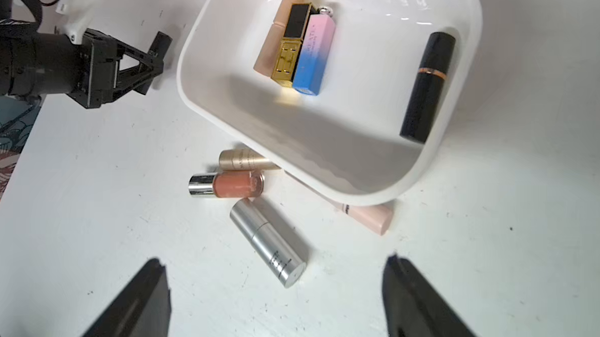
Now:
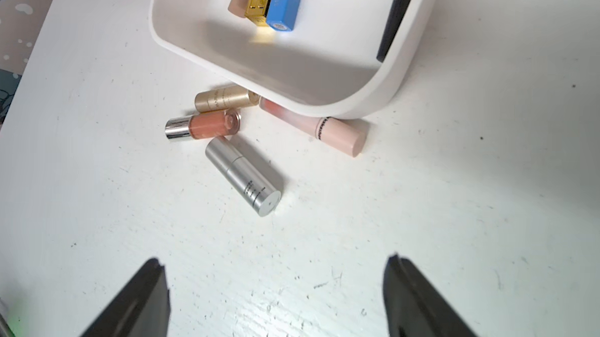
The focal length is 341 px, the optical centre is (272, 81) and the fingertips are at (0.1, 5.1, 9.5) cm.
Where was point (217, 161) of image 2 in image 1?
[242, 225]
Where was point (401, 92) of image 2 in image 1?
[428, 171]
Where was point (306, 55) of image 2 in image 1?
[331, 122]
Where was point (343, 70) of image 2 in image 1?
[368, 144]
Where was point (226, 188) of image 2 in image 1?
[249, 252]
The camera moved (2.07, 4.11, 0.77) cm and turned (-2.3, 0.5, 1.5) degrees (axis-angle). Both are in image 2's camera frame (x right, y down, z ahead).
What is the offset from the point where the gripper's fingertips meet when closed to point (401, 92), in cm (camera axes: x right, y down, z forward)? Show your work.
In image 1: (428, 171)
Lens distortion: small, but non-square pixels can throw off triangulation
Estimated depth: about 24.3 cm
Right of the camera = (x - centre x) * depth / focal length = (401 - 272) * 24.3 / 341 = 9.2 cm
Down from the camera = (y - centre y) * depth / focal length = (92 - 81) * 24.3 / 341 = 0.8 cm
From the fingertips = (right, down, depth) - fingertips = (9.2, 0.8, 24.3) - (0.1, 5.1, 9.5) = (9.1, -4.3, 14.8) cm
Would closing now pinch that exact spot? no
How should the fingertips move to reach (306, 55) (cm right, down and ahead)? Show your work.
In image 1: (331, 122)
Lens distortion: small, but non-square pixels can throw off triangulation
Estimated depth: about 29.3 cm
Right of the camera: about 3.0 cm
Down from the camera: about -2.1 cm
From the fingertips = (right, down, depth) - fingertips = (3.0, -2.1, 29.3) - (0.1, 5.1, 9.5) = (2.9, -7.2, 19.8) cm
Would closing now pinch that exact spot? no
